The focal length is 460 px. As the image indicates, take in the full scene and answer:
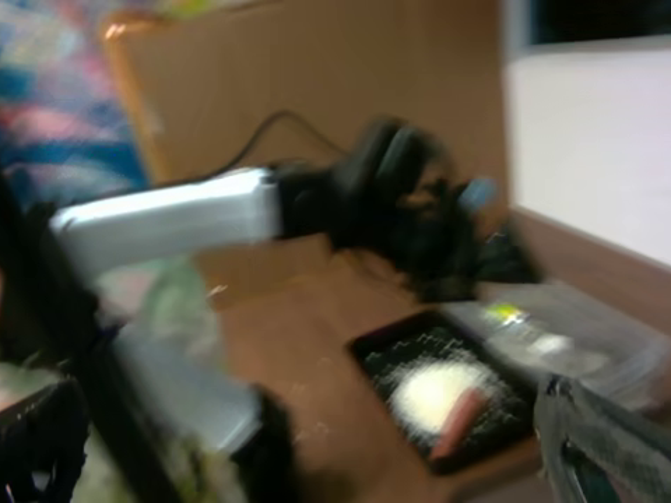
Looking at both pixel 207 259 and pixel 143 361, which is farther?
pixel 207 259

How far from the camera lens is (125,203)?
1.125ft

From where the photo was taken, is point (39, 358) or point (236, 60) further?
point (236, 60)

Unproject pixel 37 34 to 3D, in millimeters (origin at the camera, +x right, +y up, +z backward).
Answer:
(-533, 389, -764)

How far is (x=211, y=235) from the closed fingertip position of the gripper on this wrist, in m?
0.30

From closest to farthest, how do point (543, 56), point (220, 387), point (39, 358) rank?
point (39, 358)
point (220, 387)
point (543, 56)

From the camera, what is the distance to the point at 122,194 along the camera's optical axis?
35.7 centimetres

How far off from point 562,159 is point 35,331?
1024 millimetres

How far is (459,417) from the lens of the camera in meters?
0.61

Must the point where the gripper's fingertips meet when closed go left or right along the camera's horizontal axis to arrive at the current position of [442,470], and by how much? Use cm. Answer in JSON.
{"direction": "right", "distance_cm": 13.6}

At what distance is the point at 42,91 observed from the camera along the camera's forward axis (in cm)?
79.8

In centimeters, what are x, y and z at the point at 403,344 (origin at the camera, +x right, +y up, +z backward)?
(11.5, -16.0, -79.3)

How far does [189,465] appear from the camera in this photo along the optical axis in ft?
1.49

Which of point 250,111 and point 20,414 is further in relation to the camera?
point 250,111

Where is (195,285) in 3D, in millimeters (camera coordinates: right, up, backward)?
(-325, -79, -1026)

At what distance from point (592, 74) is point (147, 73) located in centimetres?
84.2

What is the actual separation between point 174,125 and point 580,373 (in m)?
0.81

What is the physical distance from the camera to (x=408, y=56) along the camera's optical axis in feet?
3.23

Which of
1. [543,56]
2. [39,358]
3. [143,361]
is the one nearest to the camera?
[39,358]

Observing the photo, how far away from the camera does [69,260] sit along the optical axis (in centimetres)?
33.4

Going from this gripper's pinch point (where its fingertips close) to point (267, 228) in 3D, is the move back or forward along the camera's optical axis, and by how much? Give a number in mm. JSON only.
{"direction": "forward", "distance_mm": 288}

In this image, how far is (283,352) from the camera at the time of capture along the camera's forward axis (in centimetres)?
85.1

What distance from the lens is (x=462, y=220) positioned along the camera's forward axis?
0.46m

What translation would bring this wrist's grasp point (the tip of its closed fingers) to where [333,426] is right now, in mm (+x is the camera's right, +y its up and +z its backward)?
(3, -223, -573)

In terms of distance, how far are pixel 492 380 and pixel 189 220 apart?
518 millimetres

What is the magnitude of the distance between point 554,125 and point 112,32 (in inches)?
35.74

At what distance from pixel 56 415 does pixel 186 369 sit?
0.37 metres
